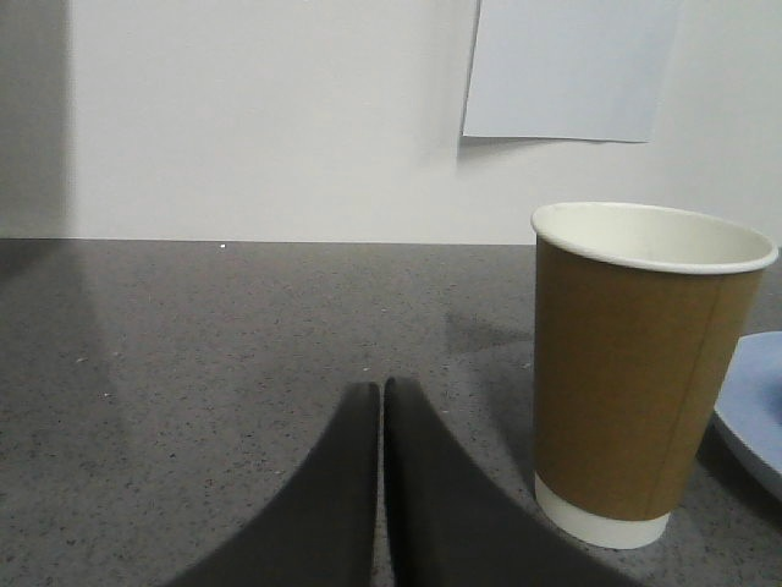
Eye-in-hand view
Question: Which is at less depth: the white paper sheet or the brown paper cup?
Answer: The brown paper cup.

